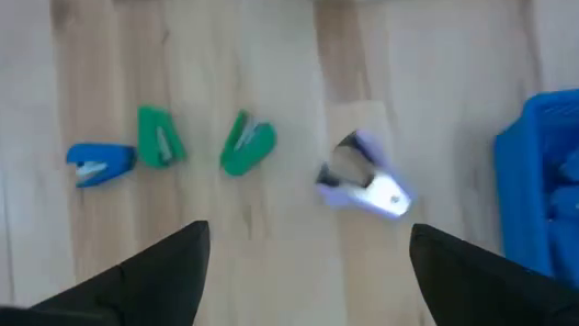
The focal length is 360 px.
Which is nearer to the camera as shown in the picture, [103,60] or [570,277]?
[570,277]

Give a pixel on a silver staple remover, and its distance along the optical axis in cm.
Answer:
(366, 183), 21.4 cm

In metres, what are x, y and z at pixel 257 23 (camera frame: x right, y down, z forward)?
(-0.021, -0.089, 0.230)

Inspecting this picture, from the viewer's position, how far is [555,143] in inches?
8.25

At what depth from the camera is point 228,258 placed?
0.223 m

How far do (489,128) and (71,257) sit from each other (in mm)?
278

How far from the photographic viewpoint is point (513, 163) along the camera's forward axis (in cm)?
18.4

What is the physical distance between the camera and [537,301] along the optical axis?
0.060 metres

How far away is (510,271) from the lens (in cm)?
7.1

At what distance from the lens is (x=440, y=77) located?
222 mm

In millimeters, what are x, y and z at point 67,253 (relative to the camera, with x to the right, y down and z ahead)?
(-148, 60, 228)

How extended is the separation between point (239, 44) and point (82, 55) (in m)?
0.106

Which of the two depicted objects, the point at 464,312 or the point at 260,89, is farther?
the point at 260,89

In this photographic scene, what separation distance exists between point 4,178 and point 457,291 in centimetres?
27.8

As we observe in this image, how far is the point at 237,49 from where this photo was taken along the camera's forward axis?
0.754 feet

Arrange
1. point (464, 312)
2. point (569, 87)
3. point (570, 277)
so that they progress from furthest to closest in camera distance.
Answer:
point (569, 87) → point (570, 277) → point (464, 312)

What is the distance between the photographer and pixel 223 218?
224mm

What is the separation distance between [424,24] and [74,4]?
230 mm
